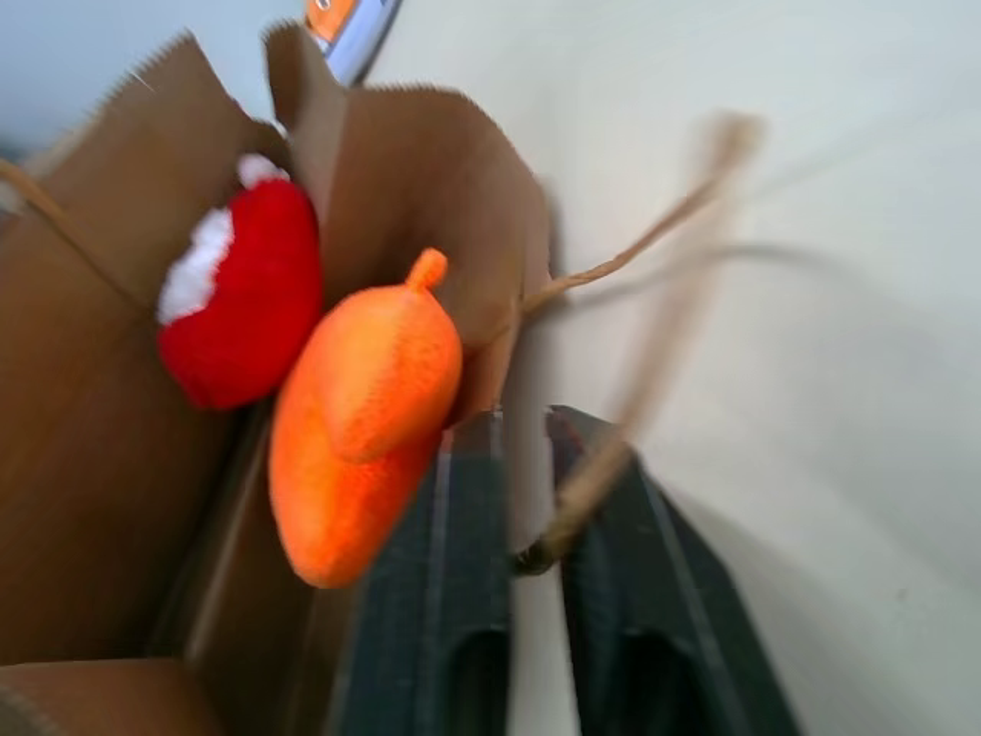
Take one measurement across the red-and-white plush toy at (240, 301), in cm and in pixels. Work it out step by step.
Real span ≈ 6.6 cm
Edge pixels: (186, 391), (305, 195)
Span in pixels = √((305 - 186)² + (391 - 195)²) = 229 px
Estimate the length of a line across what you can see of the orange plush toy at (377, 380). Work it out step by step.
Real span ≈ 8.0 cm
Edge pixels: (289, 558), (441, 253)
Span in pixels = √((441 - 289)² + (558 - 253)²) = 341 px
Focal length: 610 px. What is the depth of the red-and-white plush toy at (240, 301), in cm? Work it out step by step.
Depth = focal length × real span / span in pixels = 610 × 6.6 / 229 = 17.6 cm
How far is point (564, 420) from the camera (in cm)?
8.6
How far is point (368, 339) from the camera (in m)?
0.138
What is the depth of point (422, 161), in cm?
17.9
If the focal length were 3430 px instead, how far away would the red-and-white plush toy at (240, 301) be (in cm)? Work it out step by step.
Depth = focal length × real span / span in pixels = 3430 × 6.6 / 229 = 98.9 cm
